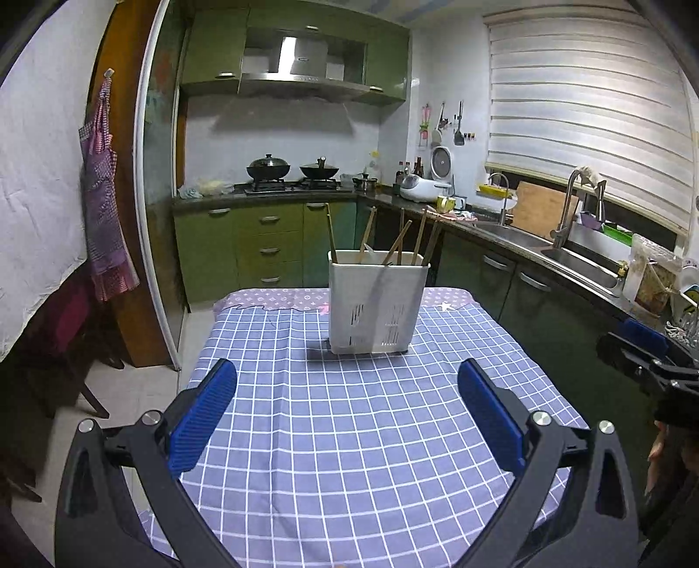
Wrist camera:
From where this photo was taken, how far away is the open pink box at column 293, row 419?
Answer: no open pink box in view
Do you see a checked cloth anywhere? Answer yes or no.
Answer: yes
